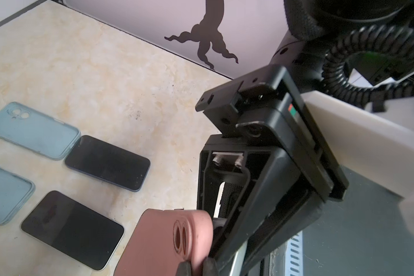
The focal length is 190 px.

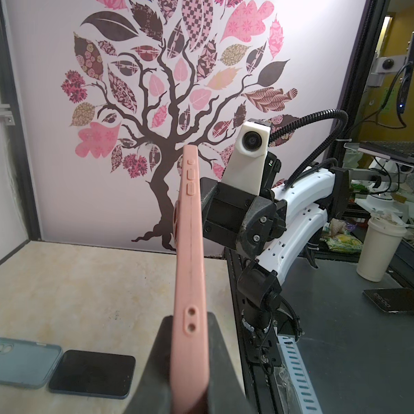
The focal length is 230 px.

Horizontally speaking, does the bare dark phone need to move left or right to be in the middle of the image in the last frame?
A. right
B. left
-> A
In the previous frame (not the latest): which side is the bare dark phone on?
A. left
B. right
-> A
